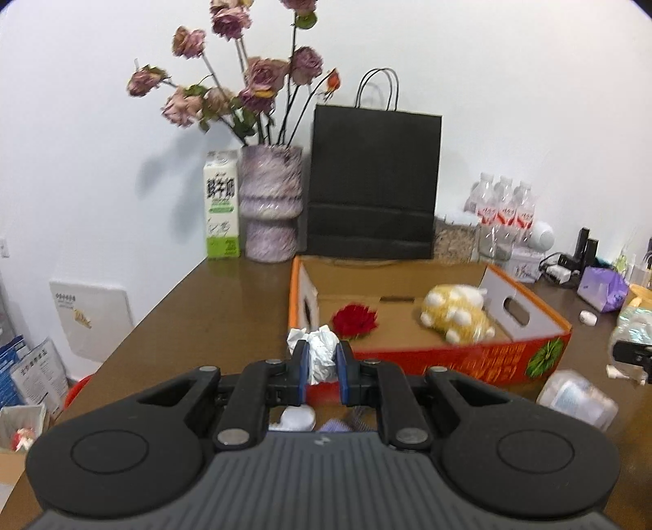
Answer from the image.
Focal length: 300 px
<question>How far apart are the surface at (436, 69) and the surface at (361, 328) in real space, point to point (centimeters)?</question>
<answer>62.4 cm.</answer>
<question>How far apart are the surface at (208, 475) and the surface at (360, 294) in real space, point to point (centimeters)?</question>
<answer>45.0 cm.</answer>
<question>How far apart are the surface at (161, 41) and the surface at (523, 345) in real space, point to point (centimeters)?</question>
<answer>98.2 cm.</answer>
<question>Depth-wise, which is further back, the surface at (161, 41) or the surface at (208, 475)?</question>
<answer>The surface at (161, 41).</answer>
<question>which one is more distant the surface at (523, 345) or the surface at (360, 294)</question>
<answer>The surface at (360, 294).</answer>
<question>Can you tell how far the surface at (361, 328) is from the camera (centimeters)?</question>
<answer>37.7 cm.</answer>
